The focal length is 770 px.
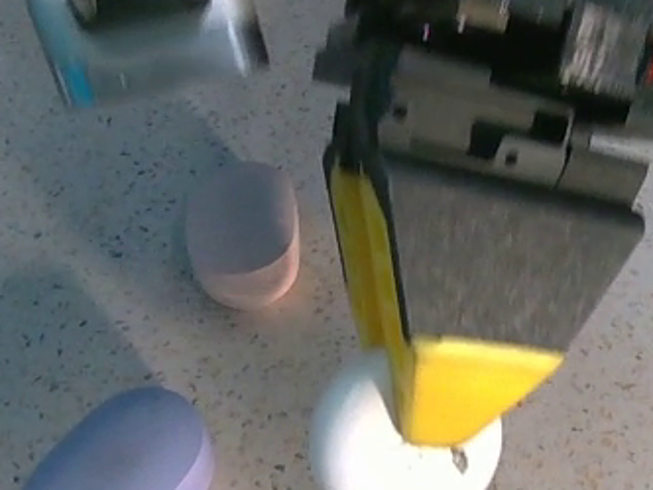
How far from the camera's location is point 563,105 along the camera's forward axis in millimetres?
151

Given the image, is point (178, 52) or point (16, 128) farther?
point (16, 128)

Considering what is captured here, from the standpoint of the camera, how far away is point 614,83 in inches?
5.12

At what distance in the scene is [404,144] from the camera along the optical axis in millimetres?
151

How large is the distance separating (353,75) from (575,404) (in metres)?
0.143

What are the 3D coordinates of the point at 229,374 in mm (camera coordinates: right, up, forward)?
(-34, -46, 269)

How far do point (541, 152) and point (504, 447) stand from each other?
0.121 metres

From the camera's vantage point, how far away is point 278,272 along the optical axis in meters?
0.276

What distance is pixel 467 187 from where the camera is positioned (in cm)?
14.9

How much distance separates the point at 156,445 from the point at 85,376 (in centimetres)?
6.4

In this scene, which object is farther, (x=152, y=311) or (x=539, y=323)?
(x=152, y=311)

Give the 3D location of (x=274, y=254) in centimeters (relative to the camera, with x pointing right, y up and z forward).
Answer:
(-1.8, -0.4, 27.4)

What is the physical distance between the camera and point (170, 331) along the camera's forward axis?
28.4cm

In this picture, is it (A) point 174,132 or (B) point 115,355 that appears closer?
(B) point 115,355

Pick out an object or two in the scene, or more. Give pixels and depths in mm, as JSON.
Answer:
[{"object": "pinkish earbud", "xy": [244, 237], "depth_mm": 280}]

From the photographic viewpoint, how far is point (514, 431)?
9.52 inches

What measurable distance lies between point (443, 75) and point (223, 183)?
0.537ft

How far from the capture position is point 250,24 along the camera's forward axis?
0.152m
